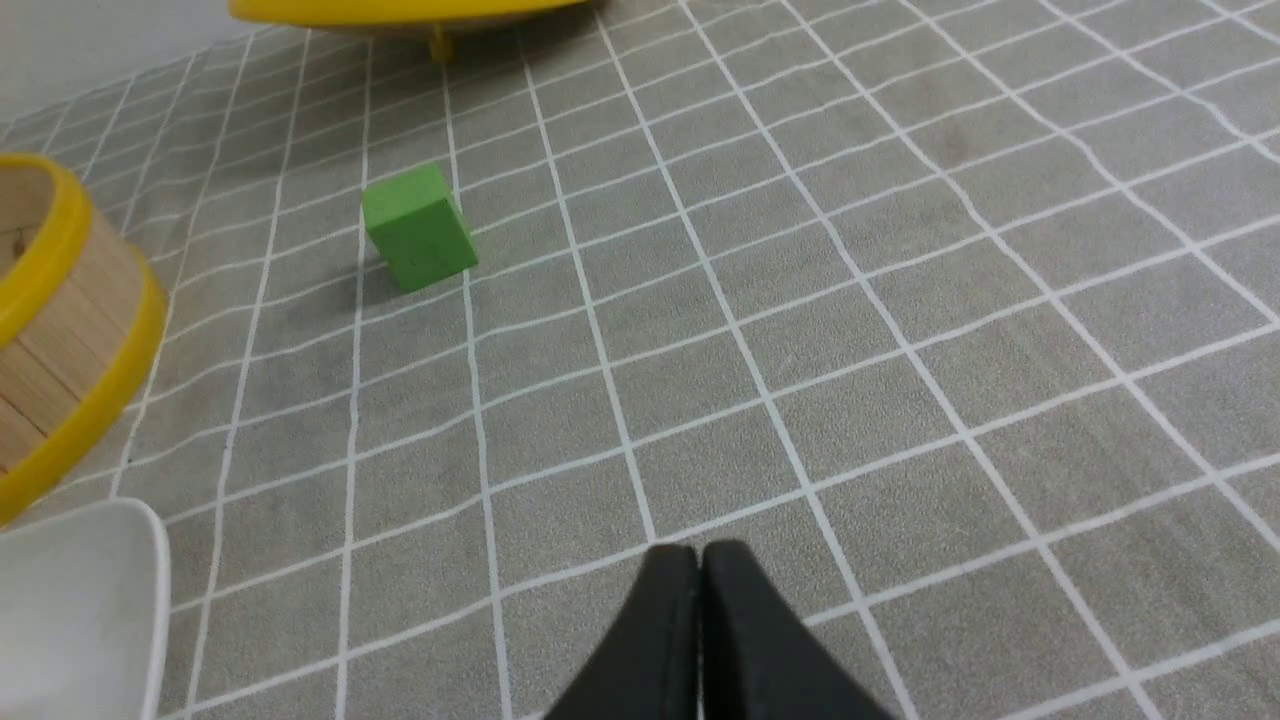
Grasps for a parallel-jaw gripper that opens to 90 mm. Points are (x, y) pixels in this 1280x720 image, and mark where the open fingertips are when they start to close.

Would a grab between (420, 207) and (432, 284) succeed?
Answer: Yes

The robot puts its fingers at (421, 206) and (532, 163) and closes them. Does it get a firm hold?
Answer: No

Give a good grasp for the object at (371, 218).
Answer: [[368, 266], [488, 217]]

